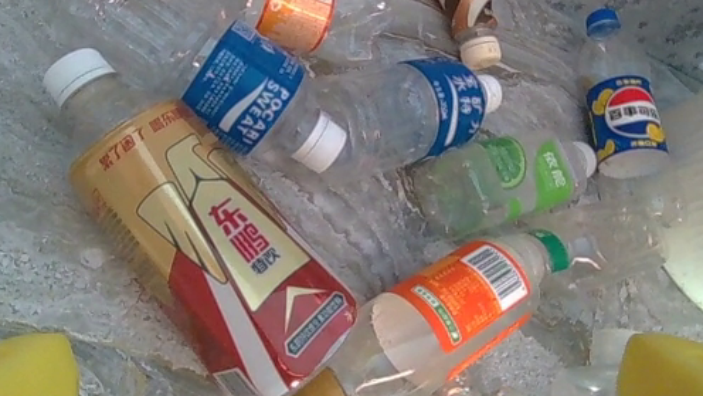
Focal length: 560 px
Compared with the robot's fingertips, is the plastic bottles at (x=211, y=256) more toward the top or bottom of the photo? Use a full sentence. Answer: The plastic bottles at (x=211, y=256) is closer to the top edge than the robot's fingertips.
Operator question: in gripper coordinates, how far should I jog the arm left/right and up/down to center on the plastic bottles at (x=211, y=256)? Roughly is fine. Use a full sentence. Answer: It's 6 cm left and 7 cm down in the gripper's frame.
